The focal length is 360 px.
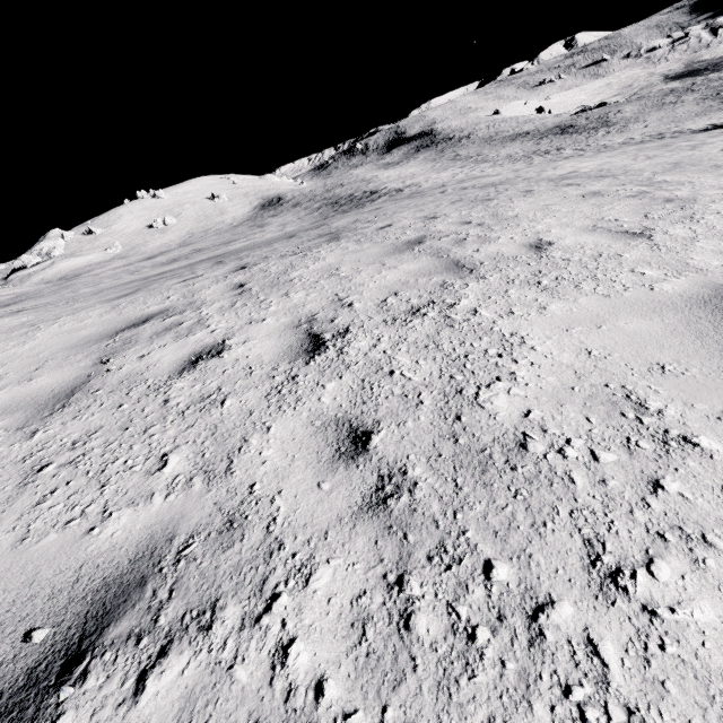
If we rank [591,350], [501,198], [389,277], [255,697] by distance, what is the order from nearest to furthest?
[255,697] < [591,350] < [389,277] < [501,198]

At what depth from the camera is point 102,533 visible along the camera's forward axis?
1725 millimetres

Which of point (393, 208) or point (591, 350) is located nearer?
point (591, 350)

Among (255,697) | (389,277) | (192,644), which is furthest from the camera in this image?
(389,277)

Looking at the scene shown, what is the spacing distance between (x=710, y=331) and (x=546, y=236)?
9.83 ft

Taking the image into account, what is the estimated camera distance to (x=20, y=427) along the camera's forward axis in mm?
2775

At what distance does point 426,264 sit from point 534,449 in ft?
11.2

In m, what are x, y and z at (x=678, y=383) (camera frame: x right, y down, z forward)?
(1.71, 0.12, 1.95)

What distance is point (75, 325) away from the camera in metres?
5.02

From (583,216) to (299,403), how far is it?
5634 mm

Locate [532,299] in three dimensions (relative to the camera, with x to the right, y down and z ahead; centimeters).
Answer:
(151, -54, 318)

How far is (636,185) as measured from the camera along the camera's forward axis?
7.57 m

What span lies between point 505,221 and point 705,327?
14.1 ft

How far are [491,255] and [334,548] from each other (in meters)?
4.12

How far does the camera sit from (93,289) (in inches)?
964

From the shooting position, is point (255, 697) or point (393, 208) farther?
point (393, 208)

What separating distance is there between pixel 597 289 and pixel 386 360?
2.04m

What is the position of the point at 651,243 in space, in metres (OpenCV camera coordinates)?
(3.22, -1.31, 4.02)

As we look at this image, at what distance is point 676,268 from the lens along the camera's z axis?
331cm

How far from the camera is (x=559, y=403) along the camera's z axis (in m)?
1.95

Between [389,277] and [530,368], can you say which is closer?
[530,368]

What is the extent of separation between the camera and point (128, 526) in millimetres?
1732

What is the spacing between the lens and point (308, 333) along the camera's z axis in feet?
11.0
